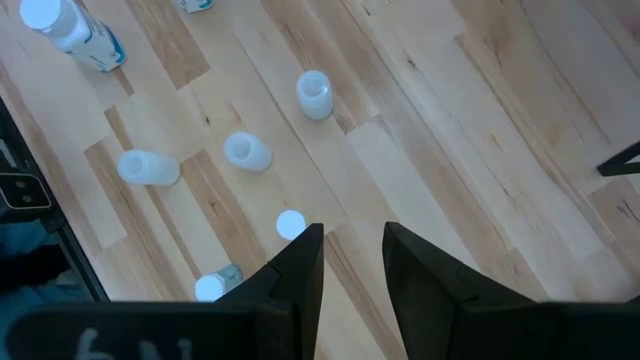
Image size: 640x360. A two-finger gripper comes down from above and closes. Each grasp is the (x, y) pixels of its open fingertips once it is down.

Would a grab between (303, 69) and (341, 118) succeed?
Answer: Yes

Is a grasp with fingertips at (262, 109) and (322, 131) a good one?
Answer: No

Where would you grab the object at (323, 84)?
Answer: [[289, 105], [341, 90]]

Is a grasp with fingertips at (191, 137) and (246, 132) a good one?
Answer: No

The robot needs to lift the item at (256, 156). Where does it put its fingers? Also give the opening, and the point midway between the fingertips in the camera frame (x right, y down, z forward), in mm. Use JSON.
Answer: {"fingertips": [[238, 176], [263, 130]], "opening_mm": 53, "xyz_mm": [-72, -32, 327]}

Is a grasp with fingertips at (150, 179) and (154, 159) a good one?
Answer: No

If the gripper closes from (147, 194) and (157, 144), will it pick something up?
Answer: Yes

